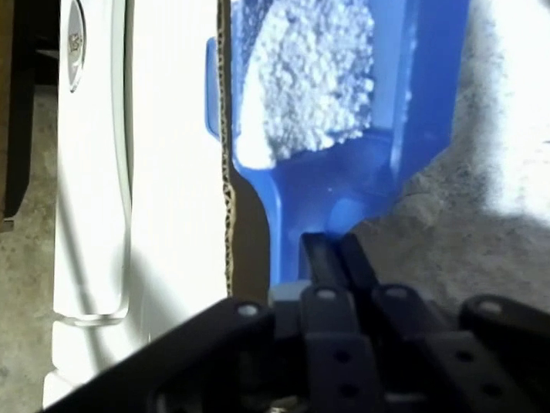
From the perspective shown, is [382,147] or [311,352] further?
[382,147]

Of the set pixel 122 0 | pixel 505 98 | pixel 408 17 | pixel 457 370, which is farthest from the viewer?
pixel 122 0

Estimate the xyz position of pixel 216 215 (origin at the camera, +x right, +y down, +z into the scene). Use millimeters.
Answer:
(-50, 8, 471)

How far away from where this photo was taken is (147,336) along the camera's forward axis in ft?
1.651

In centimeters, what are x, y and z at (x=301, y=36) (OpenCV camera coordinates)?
(0.8, -4.9, 16.5)

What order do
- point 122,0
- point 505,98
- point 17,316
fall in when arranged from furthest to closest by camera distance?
point 17,316 → point 122,0 → point 505,98

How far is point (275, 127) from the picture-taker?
0.167 m

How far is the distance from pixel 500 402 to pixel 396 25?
4.21 inches

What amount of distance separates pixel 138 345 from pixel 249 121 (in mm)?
393

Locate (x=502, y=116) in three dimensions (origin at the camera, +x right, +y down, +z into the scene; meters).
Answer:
(0.135, -0.054, 0.350)

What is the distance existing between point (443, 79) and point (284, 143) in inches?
1.91

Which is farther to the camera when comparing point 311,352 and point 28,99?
point 28,99

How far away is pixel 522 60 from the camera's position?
1.131 ft

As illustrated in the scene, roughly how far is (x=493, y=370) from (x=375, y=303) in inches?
1.40

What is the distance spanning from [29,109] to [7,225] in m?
0.169

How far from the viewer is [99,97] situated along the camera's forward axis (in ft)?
1.682

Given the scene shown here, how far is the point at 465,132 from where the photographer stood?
0.359 m

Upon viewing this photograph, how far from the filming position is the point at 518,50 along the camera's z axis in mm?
345

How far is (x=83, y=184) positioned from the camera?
53.5cm

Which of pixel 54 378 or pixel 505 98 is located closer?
pixel 505 98

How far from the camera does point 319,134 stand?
168 millimetres

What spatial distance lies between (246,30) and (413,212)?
0.755 feet

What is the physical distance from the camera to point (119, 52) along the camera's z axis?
19.46 inches
